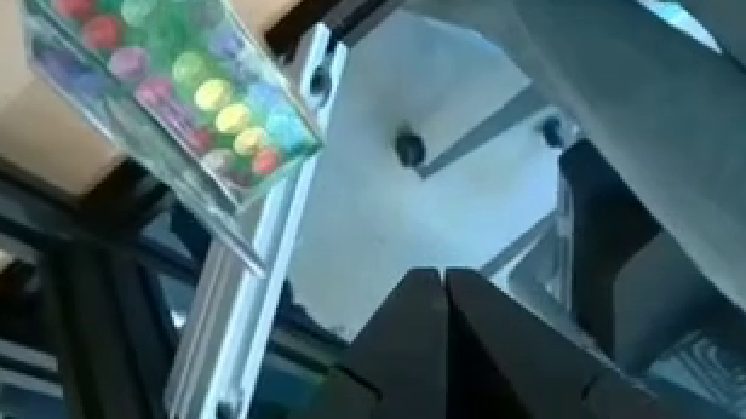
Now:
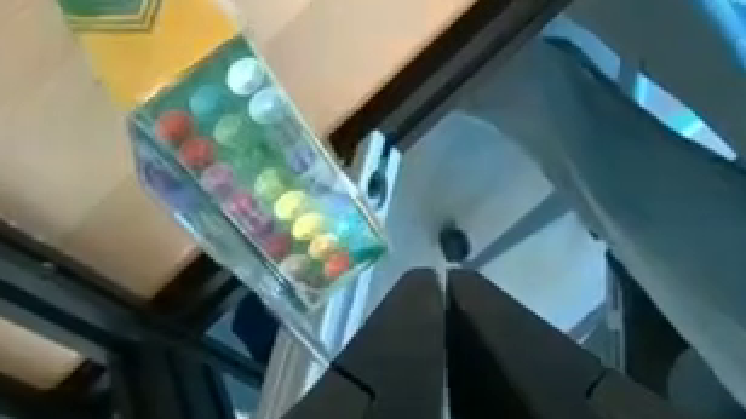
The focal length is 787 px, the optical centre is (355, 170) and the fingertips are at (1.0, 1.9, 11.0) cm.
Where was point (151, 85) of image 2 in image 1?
out of view
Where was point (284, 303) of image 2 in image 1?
[208, 203]
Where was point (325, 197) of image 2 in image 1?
[253, 87]
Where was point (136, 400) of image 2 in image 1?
[67, 301]
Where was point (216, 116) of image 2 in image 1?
out of view
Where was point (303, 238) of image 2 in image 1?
[229, 132]
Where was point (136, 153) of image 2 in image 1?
[31, 31]
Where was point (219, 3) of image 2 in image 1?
out of view
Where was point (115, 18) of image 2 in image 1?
out of view
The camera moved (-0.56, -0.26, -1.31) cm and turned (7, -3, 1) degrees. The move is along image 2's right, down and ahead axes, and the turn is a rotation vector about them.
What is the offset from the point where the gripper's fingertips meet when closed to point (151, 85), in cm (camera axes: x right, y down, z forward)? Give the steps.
In image 1: out of view, so can't triangulate
Estimated depth ≈ 14.1 cm
Right of the camera = (x − centre x) × depth ÷ focal length = (151 − 355) × 14.1 ÷ 787 = -3.7 cm
Down from the camera = (y − centre y) × depth ÷ focal length = (85 − 170) × 14.1 ÷ 787 = -1.5 cm
From the fingertips = (right, down, depth) − fingertips = (-3.7, -1.5, 14.1) − (1.0, 1.9, 11.0) = (-4.7, -3.4, 3.1) cm
Between the fingers? no
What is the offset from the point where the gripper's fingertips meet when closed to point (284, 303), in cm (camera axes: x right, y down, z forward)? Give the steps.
In image 1: (208, 203)
Lens distortion: small
Without the rotation = (208, 203) rotated by (-7, 3, -1) degrees = (250, 302)
Shift in x = 250 − 284 = -34 px
Pixels from centre = 250 − 355 = -105 px
Depth = (focal length × move right − pixels from centre × move ahead) ÷ shift = (787 × (-0.56) − (-105) × (-1.31)) ÷ (-34) = (-440.72 − 137.55) ÷ (-34) = -578.27 ÷ (-34) = 17.0 cm
Right of the camera = (x − centre x) × depth ÷ focal length = (284 − 355) × 17.0 ÷ 787 = -1.5 cm
Down from the camera = (y − centre y) × depth ÷ focal length = (303 − 170) × 17.0 ÷ 787 = 2.9 cm
From the fingertips = (right, down, depth) − fingertips = (-1.5, 2.9, 17.0) − (1.0, 1.9, 11.0) = (-2.5, 1.0, 6.0) cm
Between the fingers? no
